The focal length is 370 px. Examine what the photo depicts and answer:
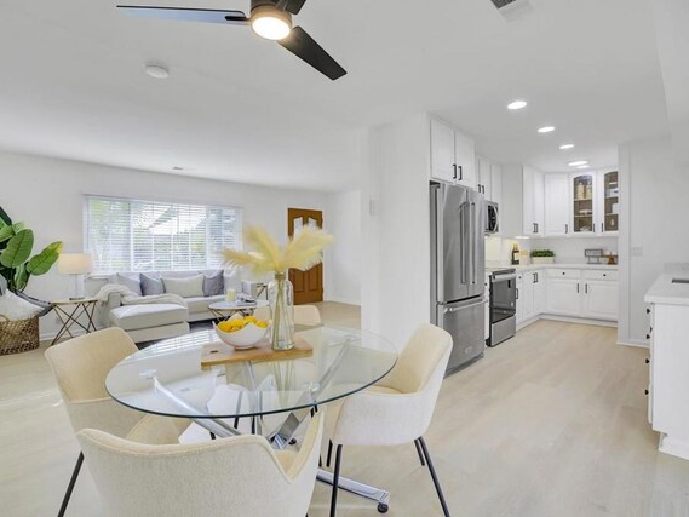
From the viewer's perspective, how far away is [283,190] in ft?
25.9

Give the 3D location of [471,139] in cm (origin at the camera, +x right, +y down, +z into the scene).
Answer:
(138, -129, 404)

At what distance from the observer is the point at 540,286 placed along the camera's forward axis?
227 inches

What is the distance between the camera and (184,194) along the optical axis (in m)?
6.52

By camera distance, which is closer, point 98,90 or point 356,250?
point 98,90

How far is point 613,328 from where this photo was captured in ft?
17.0

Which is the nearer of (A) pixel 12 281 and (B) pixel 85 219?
(A) pixel 12 281

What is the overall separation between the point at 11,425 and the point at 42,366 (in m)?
1.50

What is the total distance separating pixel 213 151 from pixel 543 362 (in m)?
4.54

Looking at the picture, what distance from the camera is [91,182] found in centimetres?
553

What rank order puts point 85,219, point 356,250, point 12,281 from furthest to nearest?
point 356,250 > point 85,219 > point 12,281

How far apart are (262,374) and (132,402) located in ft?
1.53

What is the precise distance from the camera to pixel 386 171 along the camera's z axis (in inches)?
146

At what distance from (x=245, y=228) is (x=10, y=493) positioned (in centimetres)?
179

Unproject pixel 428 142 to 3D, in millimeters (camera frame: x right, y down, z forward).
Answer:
(762, -1055, 3386)

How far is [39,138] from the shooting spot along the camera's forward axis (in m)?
4.25

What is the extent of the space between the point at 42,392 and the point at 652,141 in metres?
6.64

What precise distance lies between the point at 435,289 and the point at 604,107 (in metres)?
2.18

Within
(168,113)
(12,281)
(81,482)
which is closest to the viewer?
(81,482)

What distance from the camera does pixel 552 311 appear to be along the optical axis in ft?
19.0

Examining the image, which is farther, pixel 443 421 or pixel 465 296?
pixel 465 296

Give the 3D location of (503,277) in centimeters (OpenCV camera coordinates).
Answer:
(195, 24, 454)

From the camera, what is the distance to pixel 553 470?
1982mm
